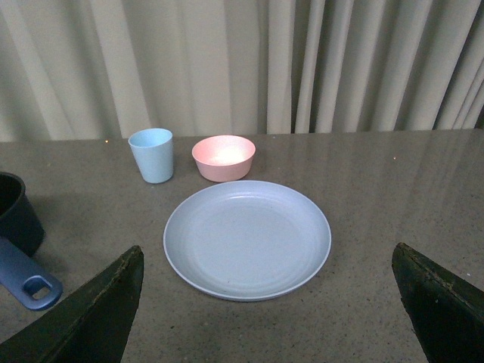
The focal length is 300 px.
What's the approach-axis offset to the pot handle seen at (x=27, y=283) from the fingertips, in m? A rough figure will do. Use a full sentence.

The approach-axis offset between the TCP and the pot handle seen at (x=27, y=283) is 0.11m.

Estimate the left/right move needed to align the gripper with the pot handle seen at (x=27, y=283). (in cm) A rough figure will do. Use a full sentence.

Seen from the wrist camera, the pot handle seen at (x=27, y=283) is offset from the fingertips by 20cm to the left.

